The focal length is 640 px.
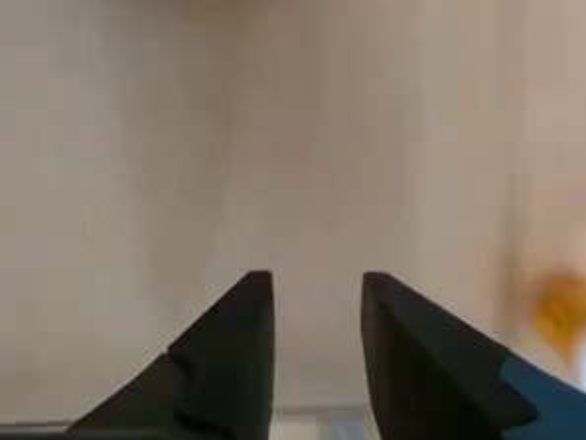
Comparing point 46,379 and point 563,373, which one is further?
point 563,373

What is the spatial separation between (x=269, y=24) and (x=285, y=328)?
0.517 ft

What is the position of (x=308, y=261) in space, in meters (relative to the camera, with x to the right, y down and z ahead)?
(0.008, 0.021, 0.335)

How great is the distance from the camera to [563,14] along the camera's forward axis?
0.308 meters

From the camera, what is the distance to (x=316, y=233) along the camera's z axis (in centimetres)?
33.1

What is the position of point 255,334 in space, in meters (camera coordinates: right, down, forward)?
(-0.005, 0.014, 0.081)

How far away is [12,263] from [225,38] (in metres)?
0.167

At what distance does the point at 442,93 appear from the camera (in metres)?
0.315

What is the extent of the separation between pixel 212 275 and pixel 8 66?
0.607 ft

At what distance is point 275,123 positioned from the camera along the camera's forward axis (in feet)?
1.031

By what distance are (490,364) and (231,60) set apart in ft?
0.836

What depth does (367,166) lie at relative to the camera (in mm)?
323

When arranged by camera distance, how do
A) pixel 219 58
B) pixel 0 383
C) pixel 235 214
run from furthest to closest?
pixel 235 214 → pixel 219 58 → pixel 0 383

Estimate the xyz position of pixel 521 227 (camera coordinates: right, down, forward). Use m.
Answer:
(0.119, 0.004, 0.337)

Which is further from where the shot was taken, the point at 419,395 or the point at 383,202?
the point at 383,202

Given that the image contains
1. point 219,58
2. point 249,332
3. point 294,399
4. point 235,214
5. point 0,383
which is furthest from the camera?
point 294,399

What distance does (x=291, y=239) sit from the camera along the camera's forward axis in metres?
0.331

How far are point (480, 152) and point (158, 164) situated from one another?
6.38 inches

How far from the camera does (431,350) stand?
0.077 meters

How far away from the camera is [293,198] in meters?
0.325

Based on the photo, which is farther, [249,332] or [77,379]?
[77,379]

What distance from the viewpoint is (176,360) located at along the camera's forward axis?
2.87 inches

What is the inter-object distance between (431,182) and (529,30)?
0.087 meters
